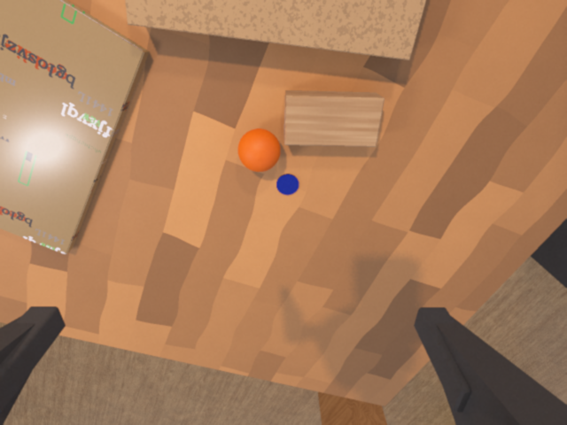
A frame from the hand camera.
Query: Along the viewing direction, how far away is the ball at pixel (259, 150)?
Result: It's about 28.3cm away.
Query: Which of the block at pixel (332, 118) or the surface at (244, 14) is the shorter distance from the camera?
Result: Going with the surface at (244, 14).
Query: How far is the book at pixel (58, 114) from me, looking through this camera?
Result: The camera is 28.8cm from the book at pixel (58, 114).
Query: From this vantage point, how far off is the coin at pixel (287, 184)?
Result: The coin at pixel (287, 184) sits about 34.0cm away.
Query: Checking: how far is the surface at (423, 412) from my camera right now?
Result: I'd estimate 221.4cm.
